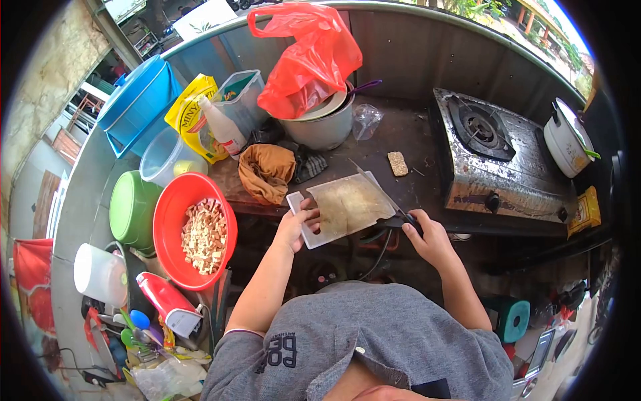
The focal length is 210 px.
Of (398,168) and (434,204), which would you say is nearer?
(434,204)

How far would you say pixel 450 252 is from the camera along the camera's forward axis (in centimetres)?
30.6

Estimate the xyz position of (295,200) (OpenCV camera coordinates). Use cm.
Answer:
(-3.9, -0.9, 48.4)

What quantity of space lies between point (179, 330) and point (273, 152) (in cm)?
54.2

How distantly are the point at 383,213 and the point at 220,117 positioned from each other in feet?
1.620

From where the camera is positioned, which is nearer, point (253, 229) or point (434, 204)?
point (434, 204)

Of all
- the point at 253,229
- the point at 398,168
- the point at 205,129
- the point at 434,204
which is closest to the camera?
the point at 434,204

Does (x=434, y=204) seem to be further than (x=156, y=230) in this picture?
No

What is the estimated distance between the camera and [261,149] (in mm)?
531

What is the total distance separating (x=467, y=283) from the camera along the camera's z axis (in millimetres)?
276

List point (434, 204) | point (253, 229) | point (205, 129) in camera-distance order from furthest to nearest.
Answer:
point (253, 229)
point (205, 129)
point (434, 204)

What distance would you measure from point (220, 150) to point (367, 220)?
20.68 inches

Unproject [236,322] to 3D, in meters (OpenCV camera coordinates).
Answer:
(-0.142, 0.220, 0.318)

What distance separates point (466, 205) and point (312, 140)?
44.7cm

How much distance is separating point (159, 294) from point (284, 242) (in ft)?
1.276

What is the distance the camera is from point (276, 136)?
1.958 ft

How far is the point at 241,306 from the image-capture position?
34.1cm

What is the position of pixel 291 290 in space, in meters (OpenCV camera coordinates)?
(-0.132, 0.541, 1.221)

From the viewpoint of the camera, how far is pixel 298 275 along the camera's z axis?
1.286 metres

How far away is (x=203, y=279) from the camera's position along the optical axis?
535 mm

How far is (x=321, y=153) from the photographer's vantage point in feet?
1.937

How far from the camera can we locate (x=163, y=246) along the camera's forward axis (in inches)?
21.24

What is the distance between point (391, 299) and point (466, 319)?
0.643ft
